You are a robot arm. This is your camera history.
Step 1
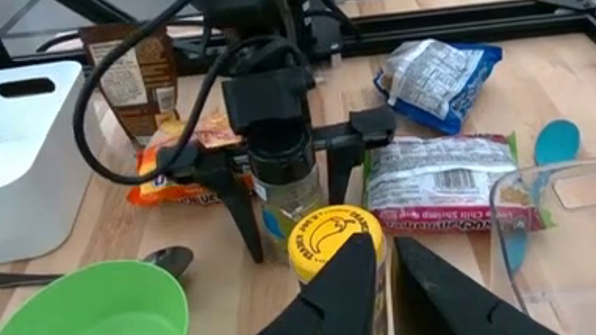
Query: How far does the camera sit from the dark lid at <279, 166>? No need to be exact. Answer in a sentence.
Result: That's 33 cm.
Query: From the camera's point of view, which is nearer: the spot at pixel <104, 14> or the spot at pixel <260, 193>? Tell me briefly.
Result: Looks like the spot at pixel <260, 193>.
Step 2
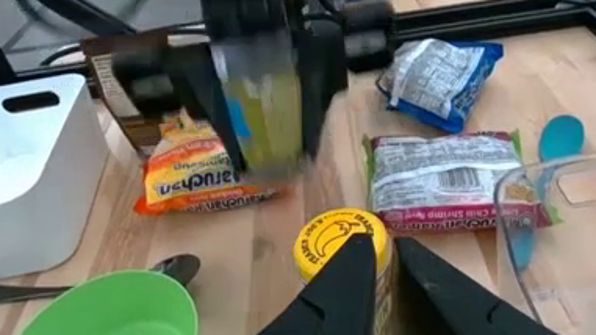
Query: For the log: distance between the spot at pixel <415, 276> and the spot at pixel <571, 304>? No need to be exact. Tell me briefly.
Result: Around 30 cm, point to point.
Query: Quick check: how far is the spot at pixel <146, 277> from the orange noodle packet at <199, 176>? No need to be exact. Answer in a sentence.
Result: The distance is about 12 cm.
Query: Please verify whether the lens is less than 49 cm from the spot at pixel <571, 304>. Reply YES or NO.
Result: YES.
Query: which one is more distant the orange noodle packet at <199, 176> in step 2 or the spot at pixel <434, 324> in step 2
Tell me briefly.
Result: the orange noodle packet at <199, 176> in step 2
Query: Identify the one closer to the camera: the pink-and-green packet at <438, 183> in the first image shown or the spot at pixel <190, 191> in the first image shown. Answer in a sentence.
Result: I'd say the pink-and-green packet at <438, 183> in the first image shown.
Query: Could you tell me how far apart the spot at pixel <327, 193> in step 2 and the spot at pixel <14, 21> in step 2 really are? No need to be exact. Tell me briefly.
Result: Best guess: 370 cm.
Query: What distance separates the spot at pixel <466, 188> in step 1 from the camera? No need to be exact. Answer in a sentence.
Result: I'd estimate 37 cm.
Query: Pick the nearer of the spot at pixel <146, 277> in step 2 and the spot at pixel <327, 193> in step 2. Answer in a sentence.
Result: The nearer one is the spot at pixel <146, 277> in step 2.
